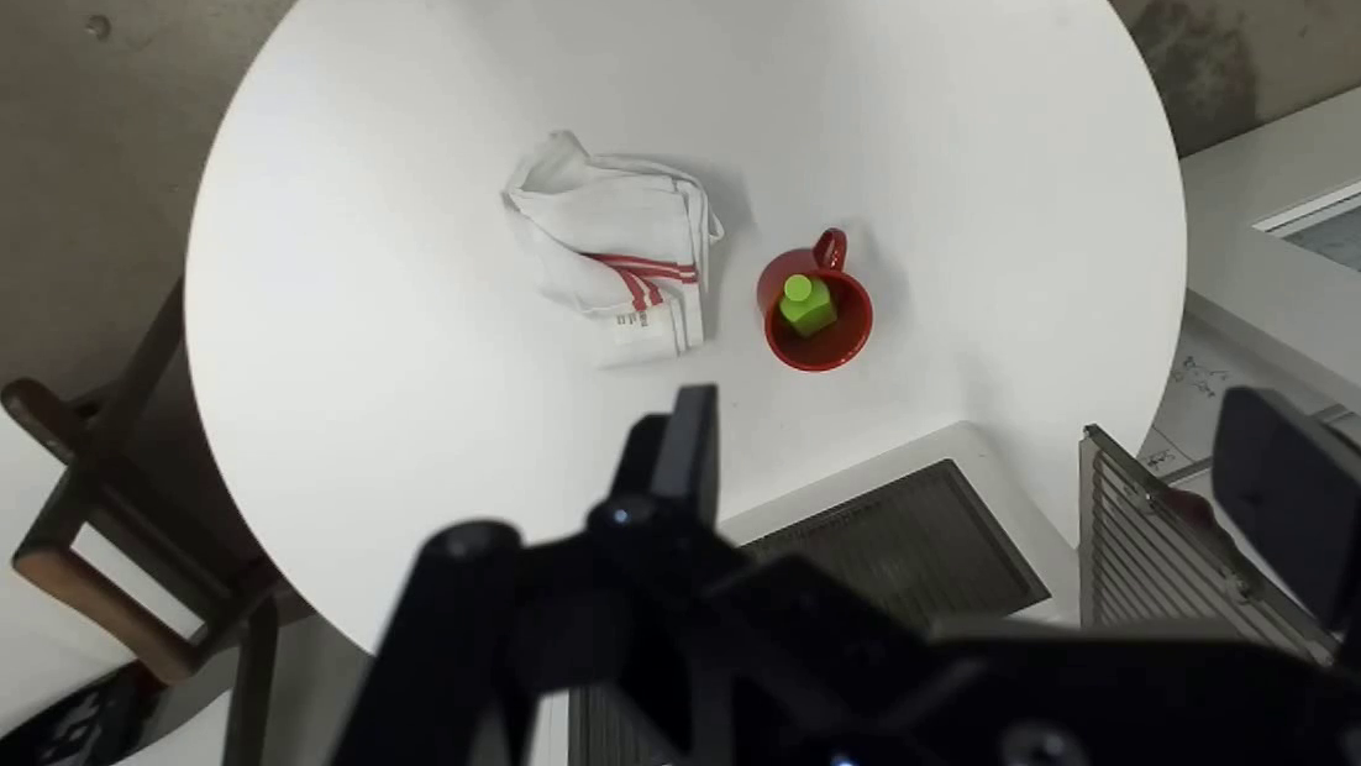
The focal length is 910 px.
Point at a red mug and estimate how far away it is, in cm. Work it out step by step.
Location: (815, 353)
Edges: (791, 251), (836, 366)
Apparent size = √((836 − 791)² + (366 − 251)²) = 123 px
Physical size ≈ 11.2 cm
Depth = focal length × physical size ÷ apparent size = 910 × 11.2 ÷ 123 = 82.9 cm
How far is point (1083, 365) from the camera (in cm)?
94.3
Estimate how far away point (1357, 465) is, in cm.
13.0
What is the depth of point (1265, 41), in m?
1.622
